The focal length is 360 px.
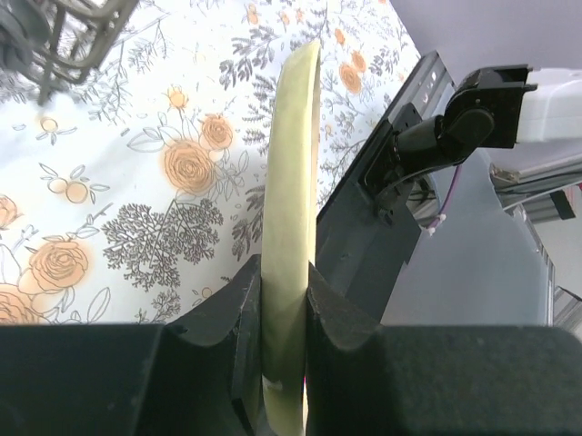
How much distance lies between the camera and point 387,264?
38.8 centimetres

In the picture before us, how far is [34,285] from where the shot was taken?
0.599ft

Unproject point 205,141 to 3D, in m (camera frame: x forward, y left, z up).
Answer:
(0.271, 0.060, 0.061)

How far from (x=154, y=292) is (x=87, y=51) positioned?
0.160 meters

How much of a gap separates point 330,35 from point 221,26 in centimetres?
16.3

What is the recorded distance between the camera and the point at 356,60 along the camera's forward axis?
44.5 cm

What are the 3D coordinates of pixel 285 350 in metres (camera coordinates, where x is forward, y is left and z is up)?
(0.103, 0.000, -0.037)

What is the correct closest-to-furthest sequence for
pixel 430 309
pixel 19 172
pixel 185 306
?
pixel 19 172 → pixel 185 306 → pixel 430 309

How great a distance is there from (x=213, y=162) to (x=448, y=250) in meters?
0.364

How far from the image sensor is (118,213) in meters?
0.218

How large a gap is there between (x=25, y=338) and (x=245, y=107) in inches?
11.57

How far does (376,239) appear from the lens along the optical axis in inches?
15.14

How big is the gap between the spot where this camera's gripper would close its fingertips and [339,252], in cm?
20.1

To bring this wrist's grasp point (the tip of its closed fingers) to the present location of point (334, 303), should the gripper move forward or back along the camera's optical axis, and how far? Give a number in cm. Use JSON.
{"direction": "back", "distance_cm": 5.6}

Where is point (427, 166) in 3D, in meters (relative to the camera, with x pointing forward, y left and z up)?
(0.412, -0.167, 0.064)

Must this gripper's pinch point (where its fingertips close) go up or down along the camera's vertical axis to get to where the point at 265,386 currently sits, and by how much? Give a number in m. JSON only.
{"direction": "down", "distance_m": 0.031}

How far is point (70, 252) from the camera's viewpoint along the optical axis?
0.197 metres

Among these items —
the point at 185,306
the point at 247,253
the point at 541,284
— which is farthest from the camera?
the point at 541,284

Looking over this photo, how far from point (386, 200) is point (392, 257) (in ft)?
0.213

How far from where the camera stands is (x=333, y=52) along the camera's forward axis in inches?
16.40

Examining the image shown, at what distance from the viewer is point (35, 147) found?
0.646 feet

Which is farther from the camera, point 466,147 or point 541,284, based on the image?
point 541,284

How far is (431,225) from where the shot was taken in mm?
465

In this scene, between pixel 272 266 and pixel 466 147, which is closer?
pixel 272 266

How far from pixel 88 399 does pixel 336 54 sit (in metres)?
0.450

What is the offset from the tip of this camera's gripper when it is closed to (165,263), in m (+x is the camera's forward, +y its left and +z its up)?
(0.081, 0.075, -0.009)

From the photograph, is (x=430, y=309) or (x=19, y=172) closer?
(x=19, y=172)
